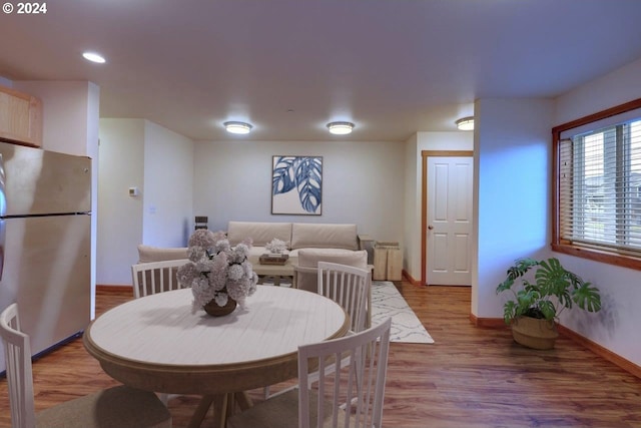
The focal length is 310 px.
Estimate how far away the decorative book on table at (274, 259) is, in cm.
349.8
